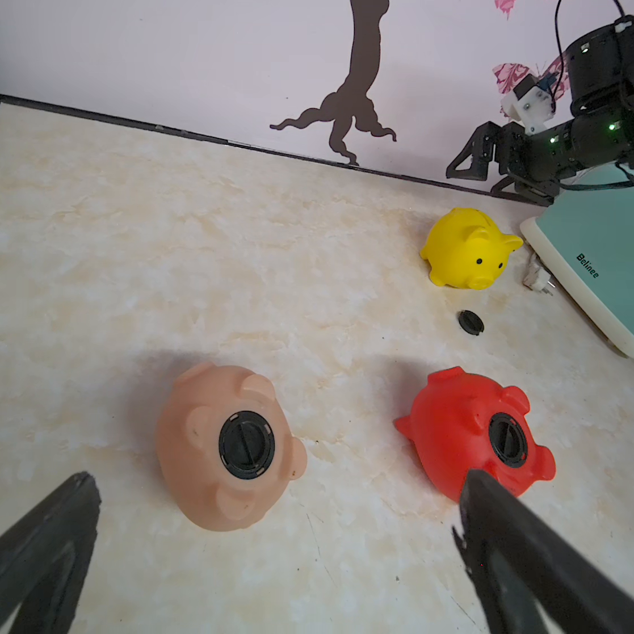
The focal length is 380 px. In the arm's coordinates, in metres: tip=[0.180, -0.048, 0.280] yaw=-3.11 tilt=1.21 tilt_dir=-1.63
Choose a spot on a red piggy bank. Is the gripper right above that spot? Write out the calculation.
Red piggy bank: at (465, 427)
Where the gripper would land: (189, 594)
Gap right in the picture: about 0.221 m
Gap up in the picture: about 0.108 m
Picture right, in the arm's axes = (cos(yaw), sin(yaw)) = (cos(-3.11), sin(-3.11)) = (-1.000, -0.032)
Picture up, in the arm's axes = (-sin(yaw), cos(yaw)) = (0.032, -1.000)
Move = gap right * picture right + gap up * picture up = 0.221 * (-1.000, -0.032) + 0.108 * (0.032, -1.000) = (-0.218, -0.115) m
Target = tip + move = (0.180, -0.048) + (-0.218, -0.115) = (-0.038, -0.163) m
Distance to move = sqrt((-0.218)^2 + (-0.115)^2) = 0.246 m
Lined up (within 0.02 m)? 0.246 >= 0.02, so no
